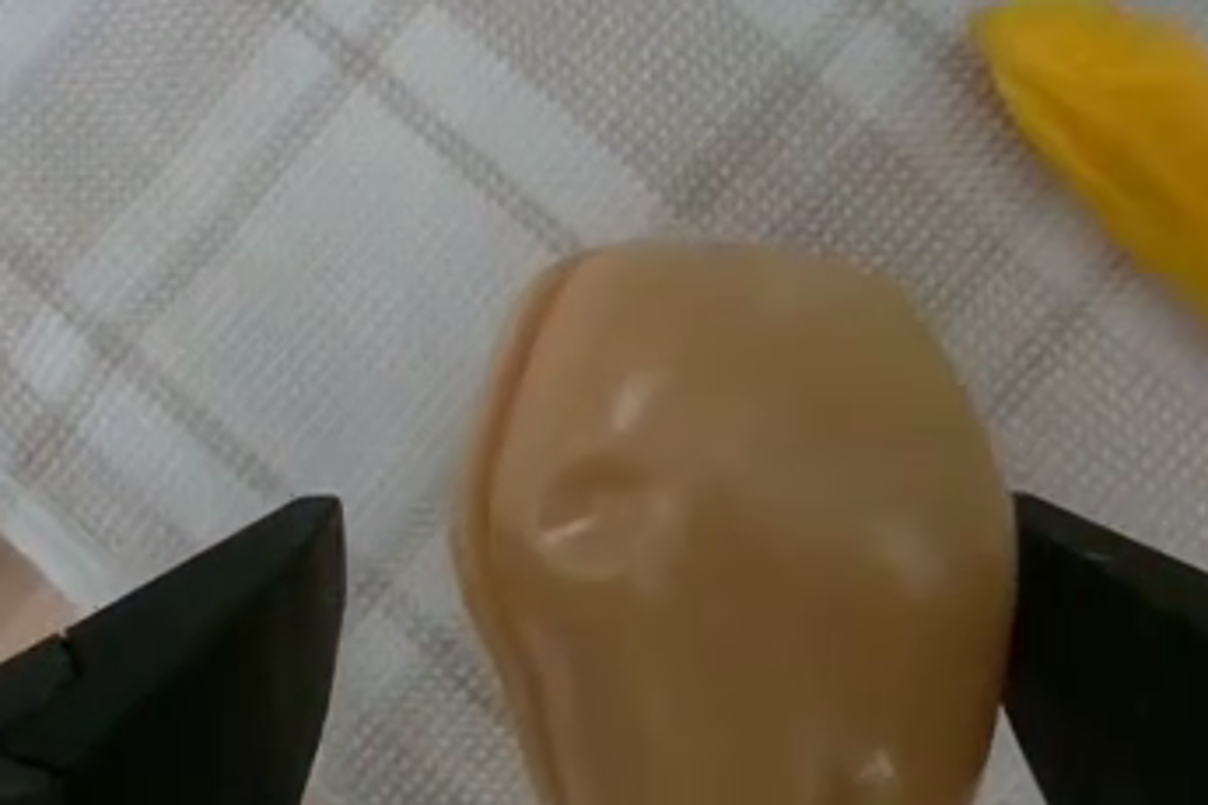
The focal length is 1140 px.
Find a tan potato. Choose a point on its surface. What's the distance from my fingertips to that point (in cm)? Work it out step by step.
Where the fingertips would meet: at (633, 552), depth ≈ 11.0 cm
Tan potato: at (740, 530), depth ≈ 8.4 cm
Ahead = object depth - fingertip depth = 8.4 - 11.0 = -2.6 cm
Right of the fingertips ≈ 0.6 cm
Down from the fingertips ≈ -0.6 cm
Distance = √(ahead² + right² + down²) = √((-2.6)² + 0.6² + (-0.6)²) = 2.7 cm
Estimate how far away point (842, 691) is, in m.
0.084
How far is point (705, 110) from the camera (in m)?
0.112
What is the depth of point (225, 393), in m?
0.113
